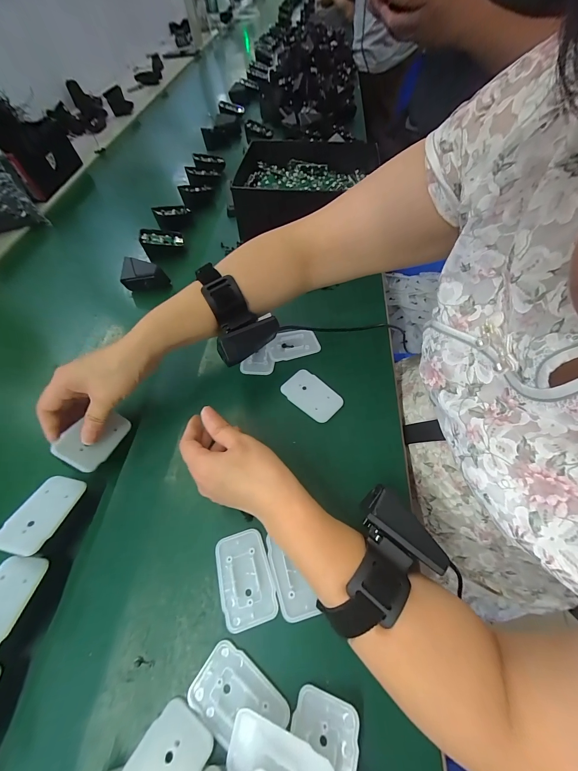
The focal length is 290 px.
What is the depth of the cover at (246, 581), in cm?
25.4
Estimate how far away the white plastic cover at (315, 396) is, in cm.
34.7
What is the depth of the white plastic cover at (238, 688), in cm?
21.3
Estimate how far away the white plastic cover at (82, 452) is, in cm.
30.1
